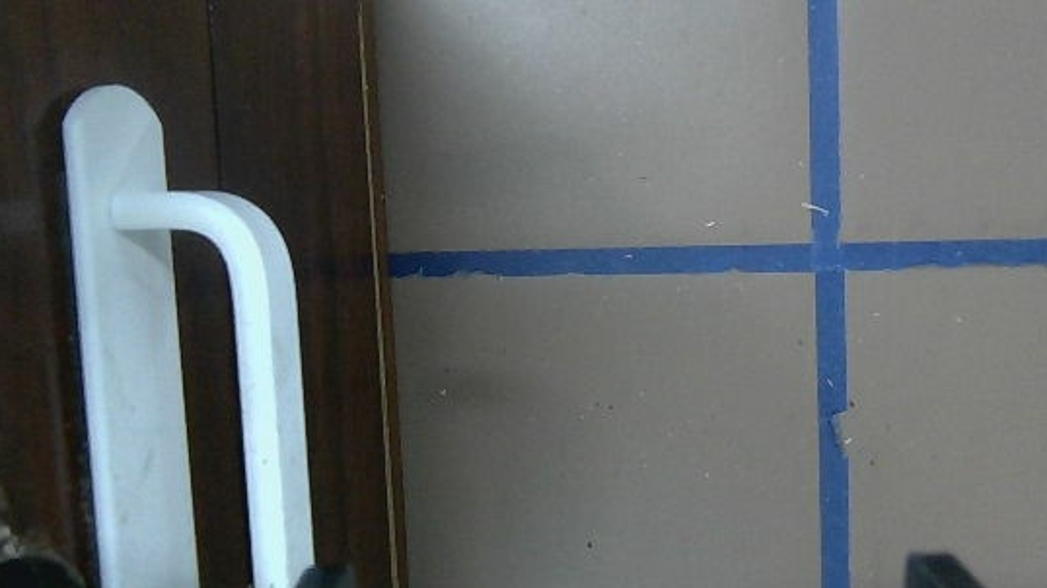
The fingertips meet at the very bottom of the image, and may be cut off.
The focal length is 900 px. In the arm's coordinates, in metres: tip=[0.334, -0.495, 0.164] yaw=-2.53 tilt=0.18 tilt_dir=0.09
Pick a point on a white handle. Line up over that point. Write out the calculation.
White handle: pixel (121, 205)
Spot straight below the gripper: (667, 405)
Gap right in the picture ≈ -0.094 m
Gap up in the picture ≈ 0.068 m
Picture right, in the arm's axes = (cos(yaw), sin(yaw)) = (cos(-2.53), sin(-2.53)) = (-0.819, -0.574)
Picture up, in the arm's axes = (-sin(yaw), cos(yaw)) = (0.574, -0.819)
Move = gap right × picture right + gap up × picture up = -0.094 × (-0.819, -0.574) + 0.068 × (0.574, -0.819) = (0.116, -0.002) m
Goal = tip + move = (0.334, -0.495) + (0.116, -0.002) = (0.450, -0.497) m
Distance to move = √(0.116² + (-0.002)²) = 0.116 m
Lined up before the move (within 0.02 m)? 0.116 ≥ 0.02, so no
